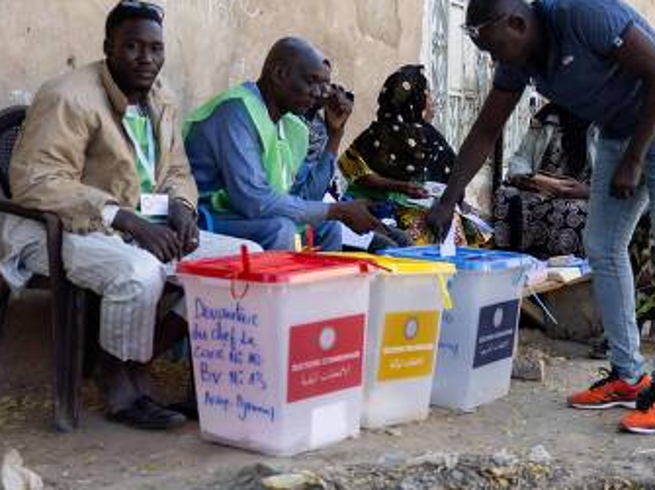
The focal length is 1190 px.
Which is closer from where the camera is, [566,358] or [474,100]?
[566,358]

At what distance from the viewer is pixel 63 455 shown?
11.3 ft

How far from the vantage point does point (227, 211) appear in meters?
4.40

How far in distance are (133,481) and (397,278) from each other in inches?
40.6

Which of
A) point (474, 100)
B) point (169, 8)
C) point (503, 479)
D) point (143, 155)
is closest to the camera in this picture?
point (503, 479)

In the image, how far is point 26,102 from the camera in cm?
416

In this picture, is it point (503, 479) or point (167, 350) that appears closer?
point (503, 479)

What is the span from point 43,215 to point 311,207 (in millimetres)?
993

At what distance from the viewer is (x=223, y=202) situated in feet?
14.4

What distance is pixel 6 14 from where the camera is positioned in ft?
13.4

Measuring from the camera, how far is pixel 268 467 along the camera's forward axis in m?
3.00

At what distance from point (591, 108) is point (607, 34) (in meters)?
0.33

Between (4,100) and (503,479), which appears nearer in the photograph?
(503,479)

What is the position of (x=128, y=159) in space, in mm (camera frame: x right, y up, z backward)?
(-614, 265, -3851)

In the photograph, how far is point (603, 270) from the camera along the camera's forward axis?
4.25 m

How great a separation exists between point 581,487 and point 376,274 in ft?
2.90

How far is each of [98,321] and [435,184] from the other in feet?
6.98

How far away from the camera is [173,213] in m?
3.86

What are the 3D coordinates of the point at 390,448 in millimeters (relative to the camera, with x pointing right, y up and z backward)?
(187, -610, -3560)

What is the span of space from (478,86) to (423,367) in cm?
412

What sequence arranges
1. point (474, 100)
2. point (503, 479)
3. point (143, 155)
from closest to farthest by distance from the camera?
point (503, 479), point (143, 155), point (474, 100)

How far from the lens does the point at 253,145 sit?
4.23m

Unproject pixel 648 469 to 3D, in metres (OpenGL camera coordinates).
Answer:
(0.99, -0.70, -3.58)
